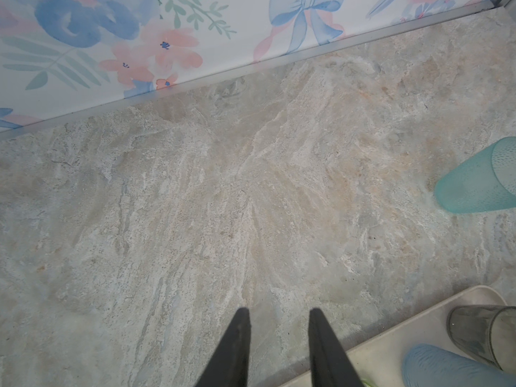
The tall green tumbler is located 13 in from the end effector's fingertips.
